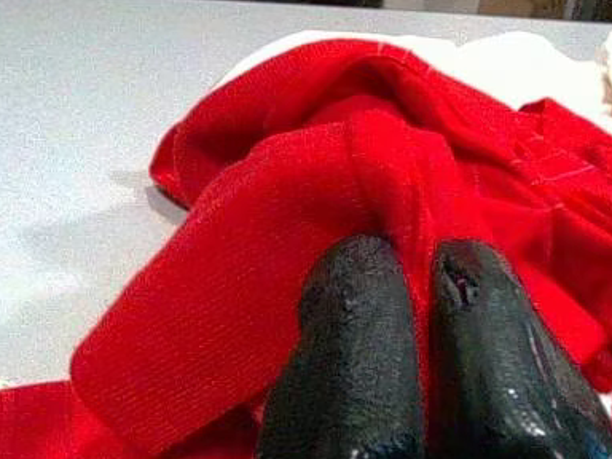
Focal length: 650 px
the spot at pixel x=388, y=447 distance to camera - 6 cm
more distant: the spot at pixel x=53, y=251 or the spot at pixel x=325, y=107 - the spot at pixel x=53, y=251
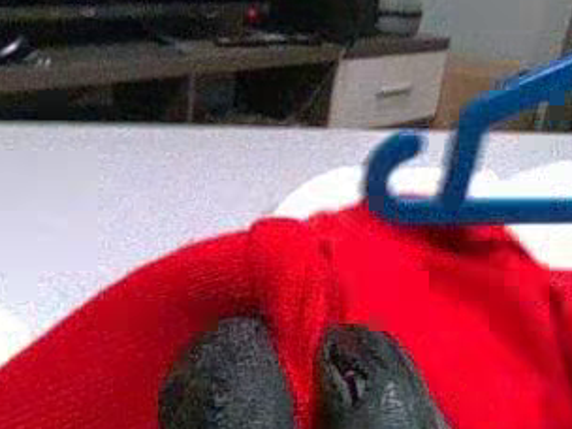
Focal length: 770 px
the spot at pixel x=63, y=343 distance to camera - 11 cm
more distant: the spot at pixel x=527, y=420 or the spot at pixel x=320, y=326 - the spot at pixel x=527, y=420
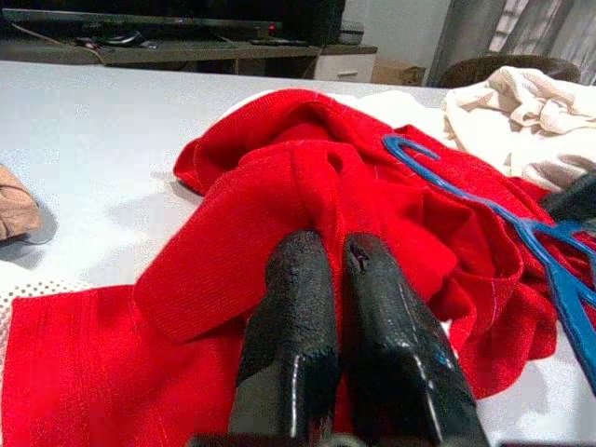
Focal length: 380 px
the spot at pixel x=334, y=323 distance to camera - 7 cm
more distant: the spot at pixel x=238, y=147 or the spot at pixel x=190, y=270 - the spot at pixel x=238, y=147
